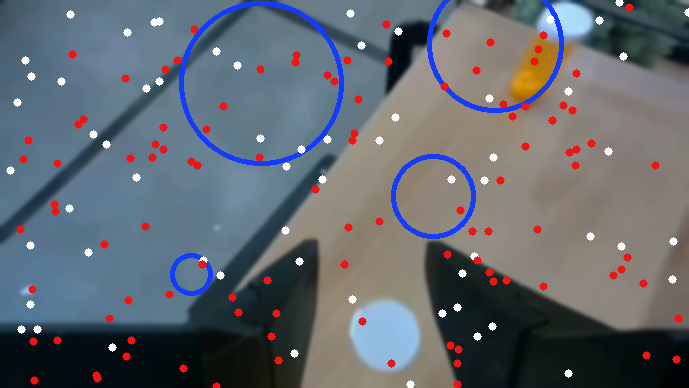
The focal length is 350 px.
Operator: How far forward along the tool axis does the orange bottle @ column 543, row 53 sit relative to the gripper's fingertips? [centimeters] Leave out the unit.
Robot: 13.5
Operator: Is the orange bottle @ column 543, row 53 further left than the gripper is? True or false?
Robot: False.
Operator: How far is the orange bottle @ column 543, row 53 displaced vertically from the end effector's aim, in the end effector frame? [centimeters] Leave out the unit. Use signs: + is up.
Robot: +6.6
